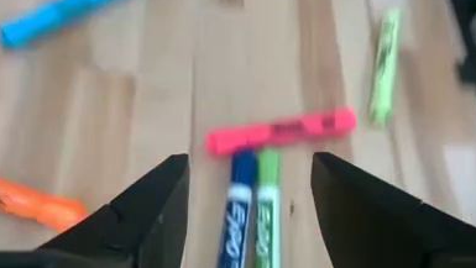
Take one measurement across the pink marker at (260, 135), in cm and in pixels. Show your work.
Real span ≈ 12.1 cm
Endpoints: (205, 145), (355, 119)
Span in the image = √((355 - 205)² + (145 - 119)²) = 152 px
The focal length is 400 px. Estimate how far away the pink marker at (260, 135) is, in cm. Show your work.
Depth = focal length × real span / span in the image = 400 × 12.1 / 152 = 31.8 cm
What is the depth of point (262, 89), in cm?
33.1
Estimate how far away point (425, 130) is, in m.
0.348
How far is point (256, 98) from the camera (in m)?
0.326
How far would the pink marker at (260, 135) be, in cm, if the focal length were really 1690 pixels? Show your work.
Depth = focal length × real span / span in the image = 1690 × 12.1 / 152 = 134.5 cm
